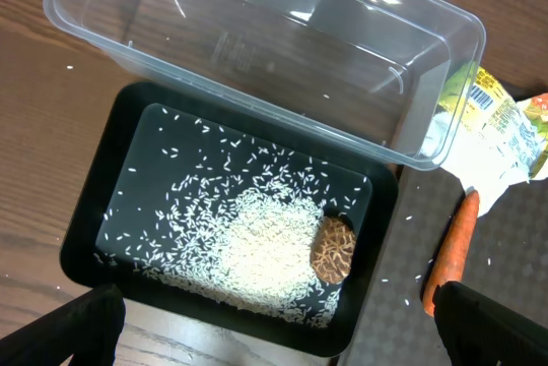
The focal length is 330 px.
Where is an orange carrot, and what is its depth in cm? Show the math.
Location: (453, 254)
Edges: (431, 315), (477, 193)
Size in pixels = √((477 - 431)² + (315 - 193)²) = 130 px
True size ≈ 13.7 cm
Distance from the camera = focal length · true size / size in pixels = 330 · 13.7 / 130 = 34.8 cm
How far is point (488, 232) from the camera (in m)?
0.36
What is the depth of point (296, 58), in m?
0.34
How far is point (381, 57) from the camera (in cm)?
34.8
